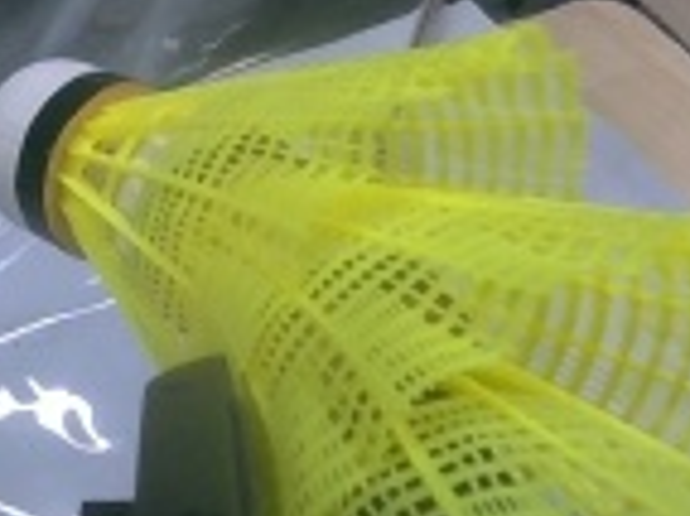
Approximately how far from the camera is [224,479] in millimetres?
82

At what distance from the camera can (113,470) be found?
31.8cm

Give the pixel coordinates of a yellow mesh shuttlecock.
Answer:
(480,359)

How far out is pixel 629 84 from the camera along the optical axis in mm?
504

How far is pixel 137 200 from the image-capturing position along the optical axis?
134mm

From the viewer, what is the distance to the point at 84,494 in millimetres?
310

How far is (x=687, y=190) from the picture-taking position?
1.508 feet

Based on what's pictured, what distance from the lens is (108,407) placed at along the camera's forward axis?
333 mm

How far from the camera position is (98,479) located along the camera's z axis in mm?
315
